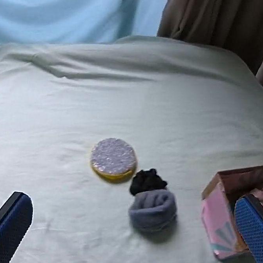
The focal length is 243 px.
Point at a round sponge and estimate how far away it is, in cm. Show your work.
Location: (114, 158)
Endpoints: (95, 144), (132, 175)
Span in pixels = √((132 - 95)² + (175 - 144)²) = 48 px
Real span ≈ 11.7 cm
Distance = focal length · real span / span in pixels = 243 · 11.7 / 48 = 59.2 cm
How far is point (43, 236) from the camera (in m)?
0.423
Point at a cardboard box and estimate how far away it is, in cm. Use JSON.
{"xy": [220, 220], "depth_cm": 44.0}
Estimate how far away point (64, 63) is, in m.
0.727
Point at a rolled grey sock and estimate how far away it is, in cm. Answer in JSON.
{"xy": [153, 210], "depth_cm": 44.9}
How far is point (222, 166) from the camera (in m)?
0.578
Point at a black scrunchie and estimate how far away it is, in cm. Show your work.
Location: (148, 181)
Endpoints: (130, 185), (161, 178)
Span in pixels = √((161 - 130)² + (185 - 178)²) = 32 px
Real span ≈ 7.1 cm
Distance = focal length · real span / span in pixels = 243 · 7.1 / 32 = 53.9 cm
